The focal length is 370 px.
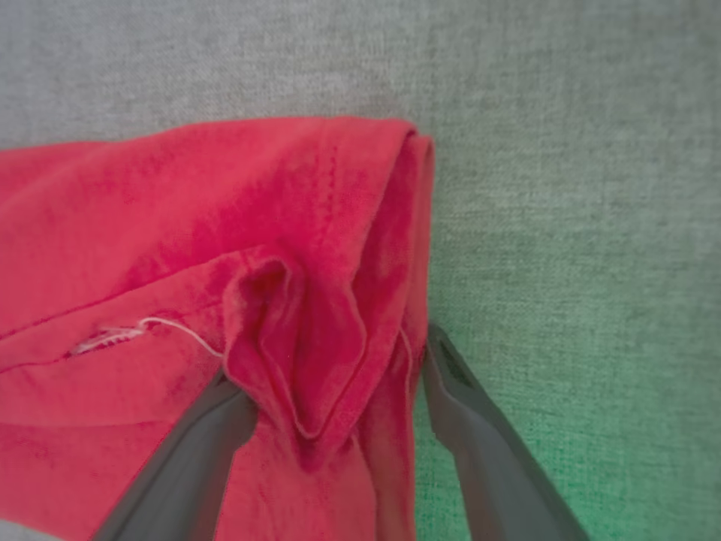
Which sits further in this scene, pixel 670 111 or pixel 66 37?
pixel 66 37

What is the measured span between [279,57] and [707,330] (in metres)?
0.121

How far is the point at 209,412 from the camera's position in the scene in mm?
73

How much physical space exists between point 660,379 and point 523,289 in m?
0.035

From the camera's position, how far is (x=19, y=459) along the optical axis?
0.385 feet

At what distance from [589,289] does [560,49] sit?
0.055 meters

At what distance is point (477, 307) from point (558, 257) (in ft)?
0.070

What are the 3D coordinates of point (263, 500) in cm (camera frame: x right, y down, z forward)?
(-2.6, 6.2, 9.8)

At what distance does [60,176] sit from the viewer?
0.101 meters

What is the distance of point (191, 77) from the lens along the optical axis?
10.3 cm

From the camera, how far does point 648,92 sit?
3.26 inches

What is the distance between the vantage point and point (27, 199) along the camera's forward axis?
4.05 inches

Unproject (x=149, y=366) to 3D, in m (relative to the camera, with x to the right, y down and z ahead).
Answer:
(-0.059, 0.027, 0.098)

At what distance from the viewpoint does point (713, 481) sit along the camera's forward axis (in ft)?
0.271

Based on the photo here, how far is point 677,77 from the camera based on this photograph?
0.268 feet

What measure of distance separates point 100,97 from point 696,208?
162mm

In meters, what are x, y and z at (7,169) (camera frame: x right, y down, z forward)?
(-0.112, -0.032, 0.107)

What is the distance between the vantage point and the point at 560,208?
86 mm
